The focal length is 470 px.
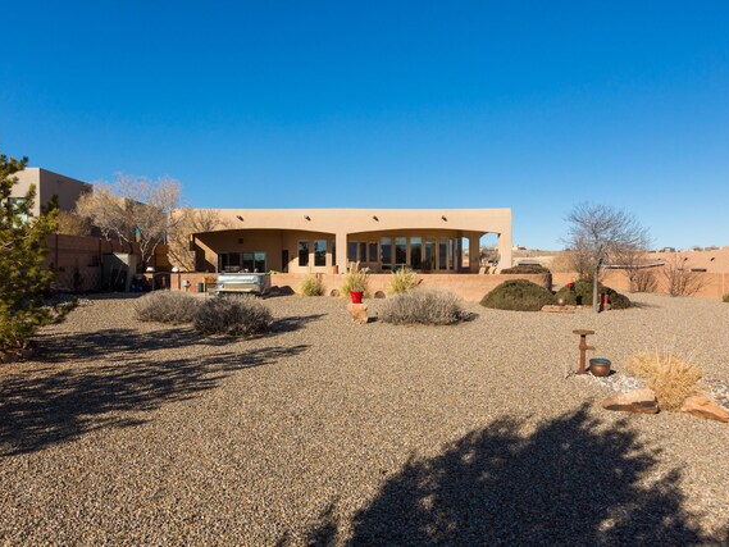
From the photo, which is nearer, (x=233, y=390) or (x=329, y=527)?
(x=329, y=527)

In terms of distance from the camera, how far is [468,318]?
1458cm

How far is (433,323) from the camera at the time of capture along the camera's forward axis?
13.1 metres

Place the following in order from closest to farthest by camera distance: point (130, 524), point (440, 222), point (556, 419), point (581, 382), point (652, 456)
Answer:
point (130, 524) < point (652, 456) < point (556, 419) < point (581, 382) < point (440, 222)

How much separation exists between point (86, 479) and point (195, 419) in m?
1.57

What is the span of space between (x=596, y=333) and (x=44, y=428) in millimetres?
11795

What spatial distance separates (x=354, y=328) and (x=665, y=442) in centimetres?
825

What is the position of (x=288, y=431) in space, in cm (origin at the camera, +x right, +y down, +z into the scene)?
(-80, 166, 496)

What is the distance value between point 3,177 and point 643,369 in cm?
1062

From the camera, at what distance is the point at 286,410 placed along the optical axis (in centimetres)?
563

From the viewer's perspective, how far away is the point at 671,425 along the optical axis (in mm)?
5445

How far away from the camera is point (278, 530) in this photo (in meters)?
3.12

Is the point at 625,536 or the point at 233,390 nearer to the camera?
the point at 625,536

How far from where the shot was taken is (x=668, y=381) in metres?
6.20

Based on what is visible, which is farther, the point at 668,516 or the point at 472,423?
the point at 472,423

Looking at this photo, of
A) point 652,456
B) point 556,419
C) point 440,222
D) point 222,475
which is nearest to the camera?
point 222,475

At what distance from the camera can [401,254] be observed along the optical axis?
30.8m

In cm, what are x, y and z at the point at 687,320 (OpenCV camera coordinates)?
(994, 146, 1506)

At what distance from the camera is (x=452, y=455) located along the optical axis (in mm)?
4434

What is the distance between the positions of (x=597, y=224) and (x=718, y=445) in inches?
612

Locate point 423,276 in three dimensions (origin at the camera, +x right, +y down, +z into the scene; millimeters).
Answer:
(2467, 110, 20114)

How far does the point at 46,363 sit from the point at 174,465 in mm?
5469

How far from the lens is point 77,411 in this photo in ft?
17.7
